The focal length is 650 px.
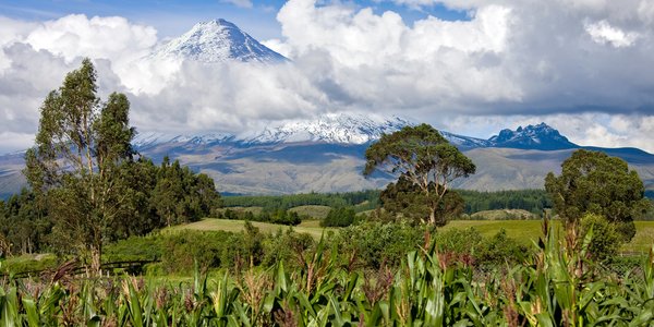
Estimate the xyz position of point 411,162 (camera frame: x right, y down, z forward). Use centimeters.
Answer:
(1013, -7, 7800)

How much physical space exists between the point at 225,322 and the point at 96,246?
40037mm

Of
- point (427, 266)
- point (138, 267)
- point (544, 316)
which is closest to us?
point (544, 316)

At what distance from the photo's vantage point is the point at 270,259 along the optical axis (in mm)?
44000

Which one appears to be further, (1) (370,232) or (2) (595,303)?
(1) (370,232)

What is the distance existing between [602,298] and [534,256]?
2.67 ft

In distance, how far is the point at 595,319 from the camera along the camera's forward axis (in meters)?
5.87

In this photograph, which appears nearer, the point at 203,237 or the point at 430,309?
the point at 430,309

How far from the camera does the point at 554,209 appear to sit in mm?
75750

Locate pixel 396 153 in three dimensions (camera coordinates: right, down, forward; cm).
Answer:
(838, -125, 7875)

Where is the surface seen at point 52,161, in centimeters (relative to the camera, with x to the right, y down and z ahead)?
(-1926, -11, 4569)

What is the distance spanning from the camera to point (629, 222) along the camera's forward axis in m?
64.2

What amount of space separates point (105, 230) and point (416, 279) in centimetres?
3996

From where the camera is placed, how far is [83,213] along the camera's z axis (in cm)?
4331

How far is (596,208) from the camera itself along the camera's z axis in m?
62.6

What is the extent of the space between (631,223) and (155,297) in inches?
2588

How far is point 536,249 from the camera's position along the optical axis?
7.01 meters

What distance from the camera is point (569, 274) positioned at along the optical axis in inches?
242

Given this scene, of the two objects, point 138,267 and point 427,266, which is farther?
point 138,267

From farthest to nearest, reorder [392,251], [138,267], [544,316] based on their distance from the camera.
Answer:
[138,267], [392,251], [544,316]

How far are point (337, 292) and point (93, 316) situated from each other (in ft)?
9.34

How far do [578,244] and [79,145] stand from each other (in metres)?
45.2

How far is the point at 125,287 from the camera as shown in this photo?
257 inches
